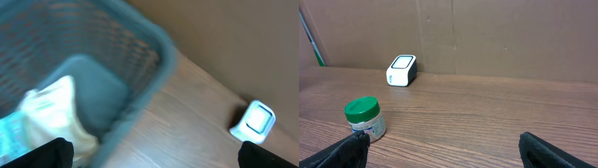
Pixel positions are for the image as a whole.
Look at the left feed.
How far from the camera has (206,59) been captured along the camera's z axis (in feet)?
2.127

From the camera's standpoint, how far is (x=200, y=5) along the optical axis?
0.516m

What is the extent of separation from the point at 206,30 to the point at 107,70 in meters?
0.339

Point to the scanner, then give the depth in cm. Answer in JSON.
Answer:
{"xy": [254, 121], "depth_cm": 54.8}

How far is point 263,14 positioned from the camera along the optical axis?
1.394 feet

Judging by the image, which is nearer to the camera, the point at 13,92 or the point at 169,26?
the point at 13,92

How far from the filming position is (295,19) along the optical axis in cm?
39.2

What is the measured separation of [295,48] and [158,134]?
43.4cm

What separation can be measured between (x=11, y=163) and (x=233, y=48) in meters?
0.589

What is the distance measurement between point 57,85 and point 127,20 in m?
0.268

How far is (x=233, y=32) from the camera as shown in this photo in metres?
0.505

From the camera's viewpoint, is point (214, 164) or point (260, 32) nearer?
point (260, 32)

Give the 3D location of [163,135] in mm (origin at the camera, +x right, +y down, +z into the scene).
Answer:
(43, 162, 540)

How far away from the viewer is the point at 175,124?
563 millimetres

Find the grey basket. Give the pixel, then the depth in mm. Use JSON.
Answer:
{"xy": [142, 70], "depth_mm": 424}

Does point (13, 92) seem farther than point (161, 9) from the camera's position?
No

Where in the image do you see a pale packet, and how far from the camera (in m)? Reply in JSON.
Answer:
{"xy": [53, 116], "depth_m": 0.430}

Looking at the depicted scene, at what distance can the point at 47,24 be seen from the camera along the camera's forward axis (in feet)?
1.266

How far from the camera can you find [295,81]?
1.600 ft

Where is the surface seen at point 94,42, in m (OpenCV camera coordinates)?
(-0.142, -0.106, 0.455)
